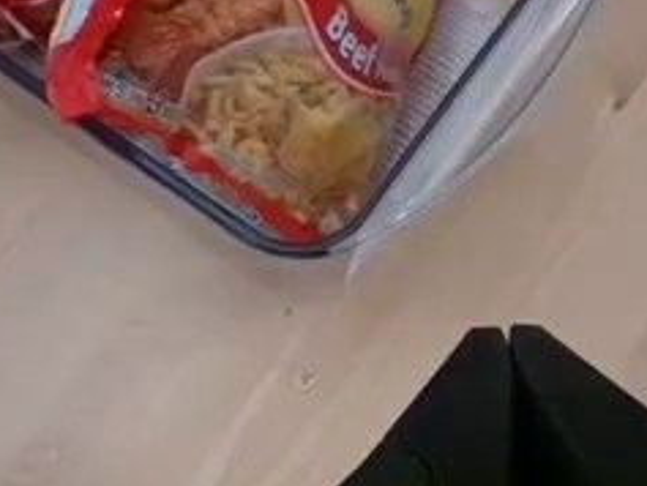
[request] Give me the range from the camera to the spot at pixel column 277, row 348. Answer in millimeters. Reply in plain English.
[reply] The spot at pixel column 277, row 348 is at a depth of 291 mm.
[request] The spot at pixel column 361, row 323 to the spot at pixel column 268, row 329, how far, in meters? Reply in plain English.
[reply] The actual distance between the spot at pixel column 361, row 323 and the spot at pixel column 268, row 329 is close to 0.030 m.
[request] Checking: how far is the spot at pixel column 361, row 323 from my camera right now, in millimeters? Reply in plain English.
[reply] Looking through the camera, the spot at pixel column 361, row 323 is about 292 mm away.
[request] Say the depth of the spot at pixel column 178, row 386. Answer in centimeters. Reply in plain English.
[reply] The camera is separated from the spot at pixel column 178, row 386 by 29.0 cm.
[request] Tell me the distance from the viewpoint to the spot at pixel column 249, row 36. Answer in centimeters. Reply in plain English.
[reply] The distance between the lens and the spot at pixel column 249, row 36 is 21.8 cm.
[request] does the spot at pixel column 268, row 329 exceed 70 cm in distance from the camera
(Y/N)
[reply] N
